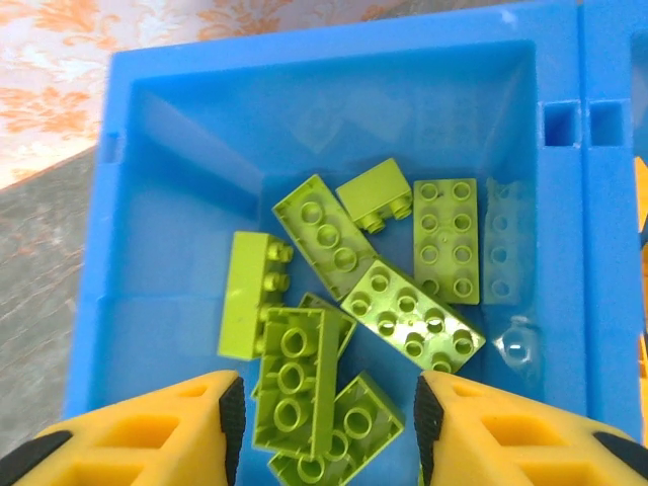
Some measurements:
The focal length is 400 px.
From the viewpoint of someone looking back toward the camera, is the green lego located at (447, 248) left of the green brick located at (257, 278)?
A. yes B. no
A.
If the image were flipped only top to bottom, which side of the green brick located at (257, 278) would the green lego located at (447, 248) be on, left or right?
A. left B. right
B.
